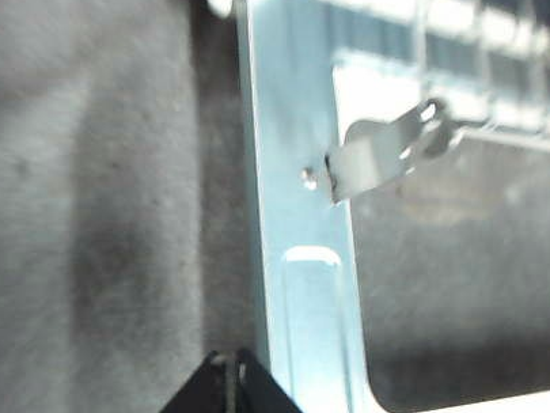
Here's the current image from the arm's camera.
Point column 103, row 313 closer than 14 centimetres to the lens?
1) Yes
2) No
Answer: 2) No
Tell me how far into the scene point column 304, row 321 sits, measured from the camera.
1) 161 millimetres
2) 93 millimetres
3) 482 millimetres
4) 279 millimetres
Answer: 1) 161 millimetres
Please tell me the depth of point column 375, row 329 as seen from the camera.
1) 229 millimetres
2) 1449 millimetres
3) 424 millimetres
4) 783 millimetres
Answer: 1) 229 millimetres
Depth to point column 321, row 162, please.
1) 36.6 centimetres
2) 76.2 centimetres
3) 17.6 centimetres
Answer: 3) 17.6 centimetres
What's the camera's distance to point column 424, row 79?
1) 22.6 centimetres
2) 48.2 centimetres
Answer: 1) 22.6 centimetres
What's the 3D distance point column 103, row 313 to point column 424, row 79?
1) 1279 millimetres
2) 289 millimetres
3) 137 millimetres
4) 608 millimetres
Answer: 3) 137 millimetres
